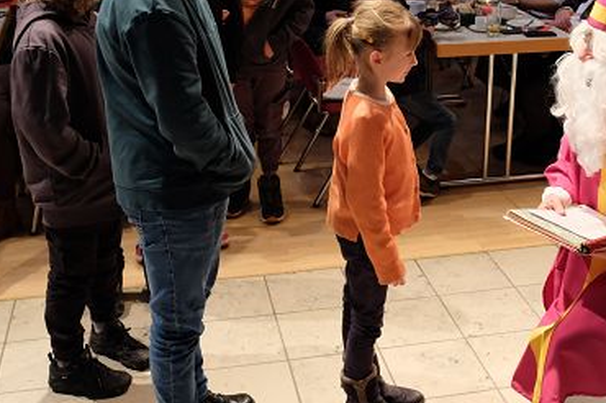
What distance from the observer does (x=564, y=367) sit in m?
2.22

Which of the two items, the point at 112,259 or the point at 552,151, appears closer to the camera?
the point at 112,259

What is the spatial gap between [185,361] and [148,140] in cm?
60

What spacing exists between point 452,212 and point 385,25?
2.02m

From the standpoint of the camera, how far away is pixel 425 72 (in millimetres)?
4205

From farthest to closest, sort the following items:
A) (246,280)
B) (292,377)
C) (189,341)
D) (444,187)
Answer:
(444,187)
(246,280)
(292,377)
(189,341)

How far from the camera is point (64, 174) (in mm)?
2677

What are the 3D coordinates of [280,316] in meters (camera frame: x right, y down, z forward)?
(-0.08, 0.41, 3.34)

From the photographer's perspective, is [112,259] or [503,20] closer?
[112,259]

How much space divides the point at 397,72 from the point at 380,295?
0.61m

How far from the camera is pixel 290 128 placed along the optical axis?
5.33 metres

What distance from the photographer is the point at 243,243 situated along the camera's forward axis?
13.0 feet

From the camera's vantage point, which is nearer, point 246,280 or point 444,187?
point 246,280

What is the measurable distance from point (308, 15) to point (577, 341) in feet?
7.47

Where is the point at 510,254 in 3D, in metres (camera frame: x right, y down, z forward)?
(0.85, 0.22, 3.74)

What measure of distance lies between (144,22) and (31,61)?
30.1 inches

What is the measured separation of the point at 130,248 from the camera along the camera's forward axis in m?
3.95

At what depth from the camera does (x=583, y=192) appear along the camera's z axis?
7.76 feet

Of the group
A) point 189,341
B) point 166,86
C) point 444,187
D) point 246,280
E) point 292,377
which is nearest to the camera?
point 166,86

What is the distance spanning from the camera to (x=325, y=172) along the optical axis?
15.4 feet

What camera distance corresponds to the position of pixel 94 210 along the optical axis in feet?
9.03

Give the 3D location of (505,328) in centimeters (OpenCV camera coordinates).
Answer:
(71, 45, 322)

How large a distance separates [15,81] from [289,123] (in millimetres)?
2911
